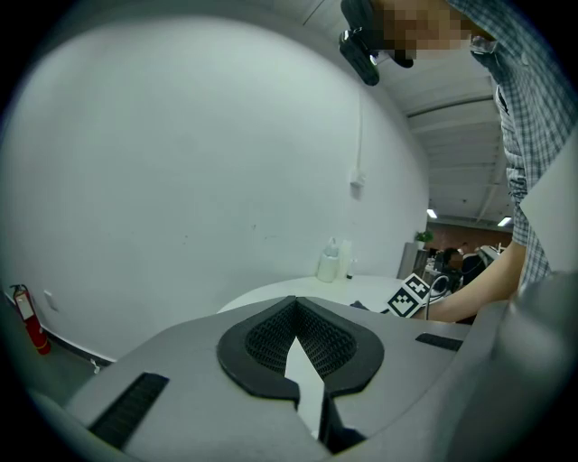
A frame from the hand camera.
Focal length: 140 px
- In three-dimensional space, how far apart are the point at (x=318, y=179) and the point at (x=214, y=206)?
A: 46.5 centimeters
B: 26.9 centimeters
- A
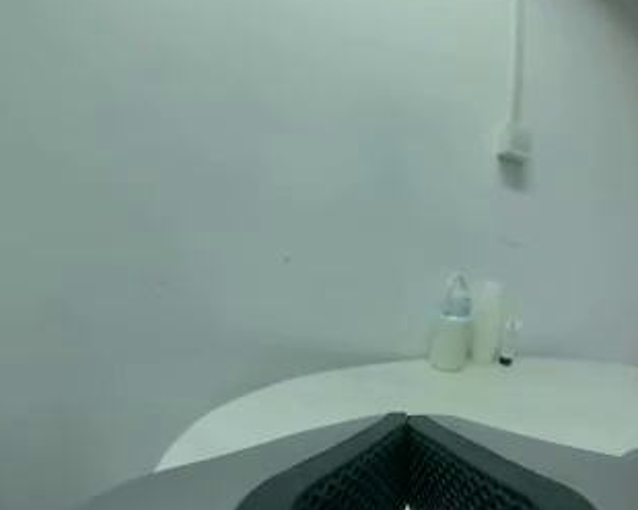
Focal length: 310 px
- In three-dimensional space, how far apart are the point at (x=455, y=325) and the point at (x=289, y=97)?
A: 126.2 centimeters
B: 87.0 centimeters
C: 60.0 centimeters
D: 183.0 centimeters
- C
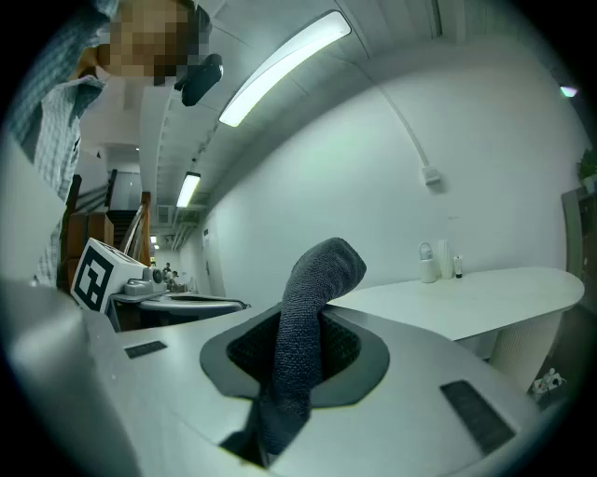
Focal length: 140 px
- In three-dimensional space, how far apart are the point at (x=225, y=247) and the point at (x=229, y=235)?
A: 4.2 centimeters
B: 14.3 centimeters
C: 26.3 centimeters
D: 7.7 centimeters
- C
